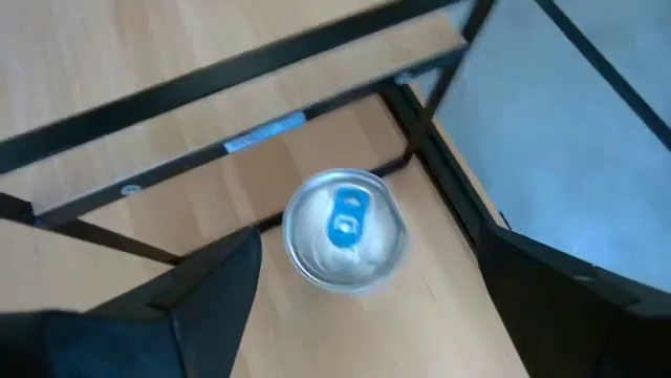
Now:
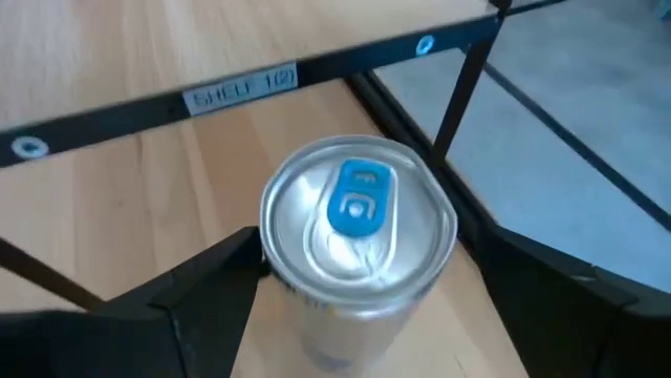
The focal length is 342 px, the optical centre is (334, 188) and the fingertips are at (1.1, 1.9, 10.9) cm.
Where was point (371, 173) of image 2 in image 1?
[355, 198]
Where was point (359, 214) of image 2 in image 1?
[347, 231]
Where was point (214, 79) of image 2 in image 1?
[243, 131]
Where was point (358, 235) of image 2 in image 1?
[347, 245]
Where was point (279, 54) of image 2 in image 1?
[290, 104]
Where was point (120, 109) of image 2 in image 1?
[184, 160]
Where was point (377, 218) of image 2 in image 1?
[359, 232]
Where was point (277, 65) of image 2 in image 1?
[288, 114]
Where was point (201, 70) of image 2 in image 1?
[235, 124]
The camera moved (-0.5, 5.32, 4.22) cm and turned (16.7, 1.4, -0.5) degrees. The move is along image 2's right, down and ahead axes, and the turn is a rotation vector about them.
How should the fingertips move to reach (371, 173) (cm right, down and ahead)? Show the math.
Match in image 1: (355, 198)
Lens distortion: small
Without the rotation = (355, 198) rotated by (-16.7, -1.4, 0.5) degrees = (347, 302)
Disparity in y = 302 - 173 = 129 px
Pixels from centre = 302 - 188 = 114 px
Depth = (focal length × move down - pixels from centre × move ahead) / disparity = (342 × 5.32 - 114 × 4.22) / 129 = (1819.44 - 481.08) / 129 = 1338.36 / 129 = 10.4 cm
Right of the camera = (x - centre x) × depth / focal length = (371 - 334) × 10.4 / 342 = 1.1 cm
Down from the camera = (y - centre y) × depth / focal length = (173 - 188) × 10.4 / 342 = -0.5 cm
From the fingertips = (right, down, depth) - fingertips = (1.1, -0.5, 10.4) - (1.1, 1.9, 10.9) = (0.0, -2.4, -0.5) cm
If I closed now, would that point be between the fingertips? no
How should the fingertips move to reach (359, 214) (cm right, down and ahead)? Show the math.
Match in image 1: (347, 231)
Lens distortion: small
Without the rotation = (347, 231) rotated by (-16.7, -1.4, 0.5) degrees = (338, 339)
Disparity in y = 339 - 214 = 125 px
Pixels from centre = 339 - 188 = 151 px
Depth = (focal length × move down - pixels from centre × move ahead) / disparity = (342 × 5.32 - 151 × 4.22) / 125 = (1819.44 - 637.22) / 125 = 1182.22 / 125 = 9.5 cm
Right of the camera = (x - centre x) × depth / focal length = (359 - 334) × 9.5 / 342 = 0.7 cm
Down from the camera = (y - centre y) × depth / focal length = (214 - 188) × 9.5 / 342 = 0.7 cm
From the fingertips = (right, down, depth) - fingertips = (0.7, 0.7, 9.5) - (1.1, 1.9, 10.9) = (-0.4, -1.2, -1.4) cm
If I closed now, would that point be between the fingertips? maybe
